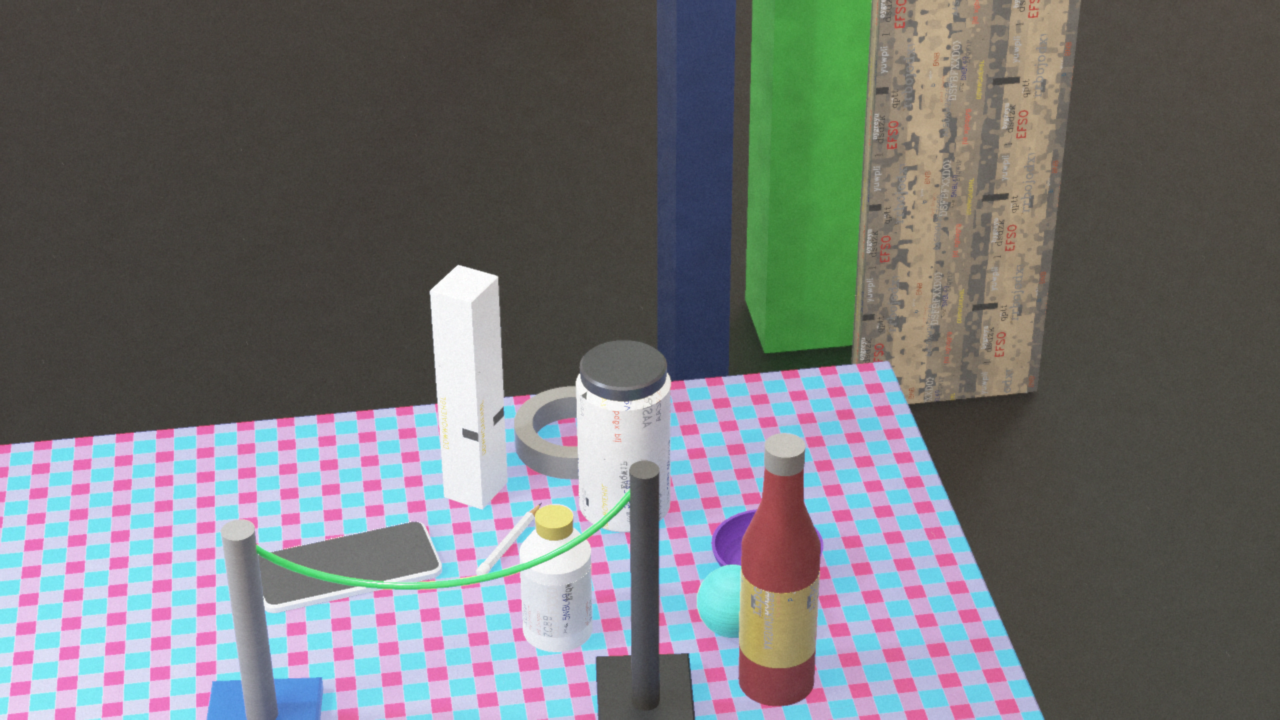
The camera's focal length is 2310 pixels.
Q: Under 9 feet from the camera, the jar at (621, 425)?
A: yes
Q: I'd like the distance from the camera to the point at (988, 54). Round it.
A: 11 feet
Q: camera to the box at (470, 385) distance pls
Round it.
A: 6 feet
